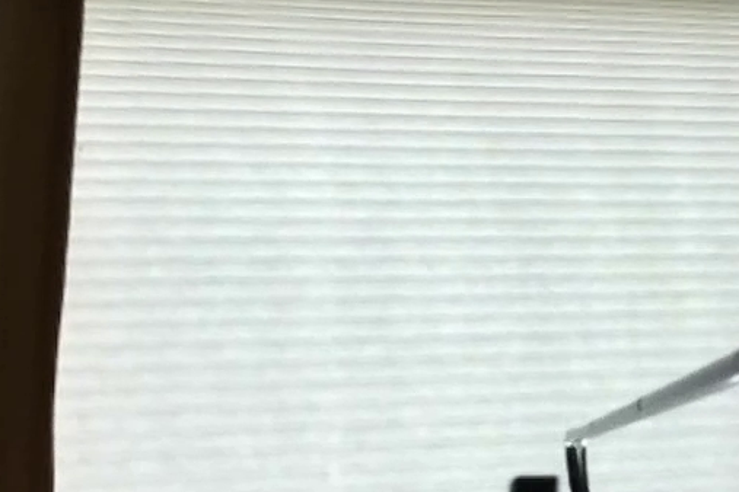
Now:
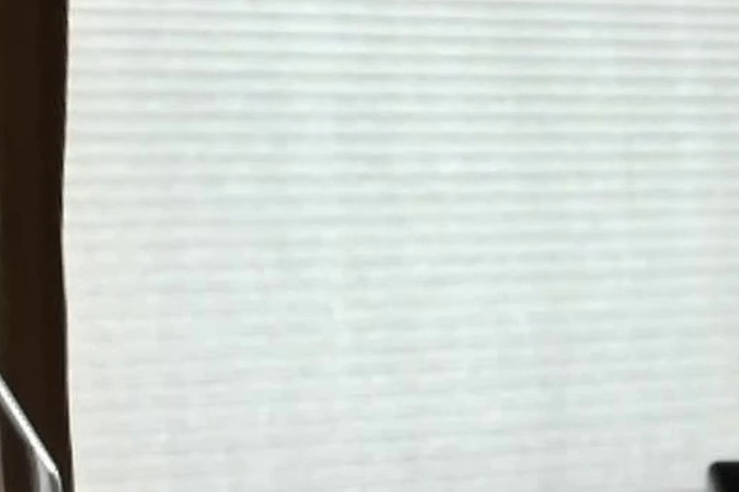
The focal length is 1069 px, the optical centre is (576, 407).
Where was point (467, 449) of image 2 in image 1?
out of view
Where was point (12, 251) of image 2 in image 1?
[0, 420]
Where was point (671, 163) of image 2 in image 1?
[676, 322]
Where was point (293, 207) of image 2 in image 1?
[292, 371]
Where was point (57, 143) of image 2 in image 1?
[54, 312]
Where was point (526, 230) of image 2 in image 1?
[529, 391]
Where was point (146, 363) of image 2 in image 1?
out of view
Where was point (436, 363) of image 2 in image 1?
out of view
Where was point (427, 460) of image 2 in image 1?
out of view
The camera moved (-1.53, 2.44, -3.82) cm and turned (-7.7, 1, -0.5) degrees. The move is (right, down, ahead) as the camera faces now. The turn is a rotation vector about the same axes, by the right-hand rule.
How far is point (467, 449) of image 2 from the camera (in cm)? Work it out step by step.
Same point in image 1: out of view, so can't triangulate
Estimated depth ~ 117.9 cm
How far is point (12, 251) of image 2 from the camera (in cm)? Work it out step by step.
Same point in image 1: (0, 420)
Lens distortion: small
With the camera's turn undone = (0, 420) rotated by (7.7, -1, 0.5) degrees = (-28, 270)
Parallax in x = -28 - 12 = -40 px
Pixels from centre = -28 - 576 = -604 px
Depth = (focal length * move right - pixels from centre * move ahead) / parallax = (1069 * (-1.53) - (-604) * (-3.82)) / (-40) = (-1635.57 - 2307.28) / (-40) = -3942.85 / (-40) = 98.6 cm
